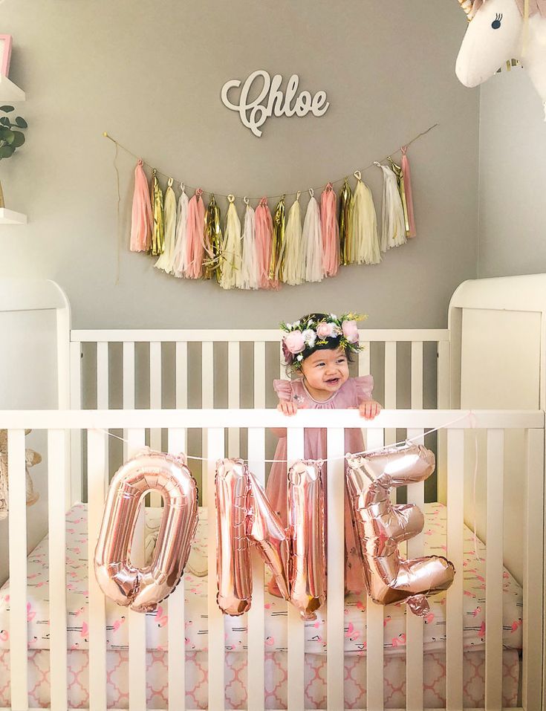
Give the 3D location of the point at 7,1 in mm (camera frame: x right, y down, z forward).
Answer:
(-871, -1164, 2346)

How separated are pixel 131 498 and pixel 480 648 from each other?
2.65ft

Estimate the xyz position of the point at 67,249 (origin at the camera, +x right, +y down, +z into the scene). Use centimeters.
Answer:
(-70, -36, 243)

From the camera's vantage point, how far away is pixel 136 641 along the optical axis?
1445 mm

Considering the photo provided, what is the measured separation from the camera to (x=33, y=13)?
235 cm

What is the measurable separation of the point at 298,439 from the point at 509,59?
0.85m

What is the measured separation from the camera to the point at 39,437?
6.07ft

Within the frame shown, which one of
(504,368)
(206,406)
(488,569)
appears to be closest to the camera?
(488,569)

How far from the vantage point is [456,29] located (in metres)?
2.36

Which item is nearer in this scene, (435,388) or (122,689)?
(122,689)

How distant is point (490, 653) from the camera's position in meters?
1.47

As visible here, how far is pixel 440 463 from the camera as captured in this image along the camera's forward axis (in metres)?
2.37

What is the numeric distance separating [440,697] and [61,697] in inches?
31.3

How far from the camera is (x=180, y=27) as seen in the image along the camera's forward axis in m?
2.36

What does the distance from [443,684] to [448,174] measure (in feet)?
5.24

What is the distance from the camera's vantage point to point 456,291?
87.7 inches

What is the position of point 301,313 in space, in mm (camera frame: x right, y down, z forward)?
(96, -142, 2438)

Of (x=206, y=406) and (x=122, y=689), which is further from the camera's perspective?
(x=206, y=406)

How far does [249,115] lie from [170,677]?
1727 millimetres

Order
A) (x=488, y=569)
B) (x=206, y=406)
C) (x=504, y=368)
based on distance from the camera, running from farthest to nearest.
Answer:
(x=206, y=406) → (x=504, y=368) → (x=488, y=569)

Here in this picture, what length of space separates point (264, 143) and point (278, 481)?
1226mm

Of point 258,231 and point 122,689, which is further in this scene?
point 258,231

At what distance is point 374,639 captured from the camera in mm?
1459
